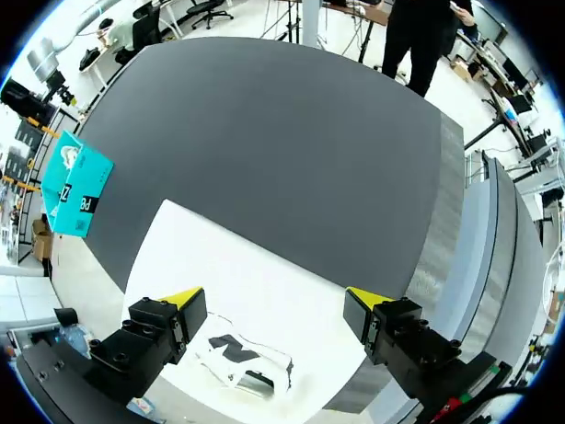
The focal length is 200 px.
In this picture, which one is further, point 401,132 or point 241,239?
point 401,132

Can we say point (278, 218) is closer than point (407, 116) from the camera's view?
Yes

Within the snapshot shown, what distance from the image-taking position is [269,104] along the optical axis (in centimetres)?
45.1

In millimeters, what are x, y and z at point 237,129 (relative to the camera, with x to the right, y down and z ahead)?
(-108, -204, 438)

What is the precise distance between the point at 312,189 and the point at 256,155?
0.146 meters

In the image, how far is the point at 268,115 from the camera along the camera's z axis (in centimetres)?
44.4

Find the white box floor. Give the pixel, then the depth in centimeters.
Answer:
(259, 258), 37.6 centimeters

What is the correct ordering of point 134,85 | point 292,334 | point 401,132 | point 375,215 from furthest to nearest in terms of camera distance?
point 134,85, point 401,132, point 375,215, point 292,334

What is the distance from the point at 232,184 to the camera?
410mm

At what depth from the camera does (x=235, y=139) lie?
1.420ft

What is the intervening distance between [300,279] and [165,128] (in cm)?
54.2

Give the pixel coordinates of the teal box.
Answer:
(75, 189)

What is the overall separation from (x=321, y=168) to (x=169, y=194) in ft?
1.182

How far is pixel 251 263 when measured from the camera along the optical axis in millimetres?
375

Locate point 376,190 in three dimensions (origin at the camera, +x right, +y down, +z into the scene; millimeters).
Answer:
(210, -48, 396)

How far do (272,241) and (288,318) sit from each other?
0.533 feet

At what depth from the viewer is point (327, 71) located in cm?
47.7

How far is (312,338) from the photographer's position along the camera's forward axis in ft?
1.105

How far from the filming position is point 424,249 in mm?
364
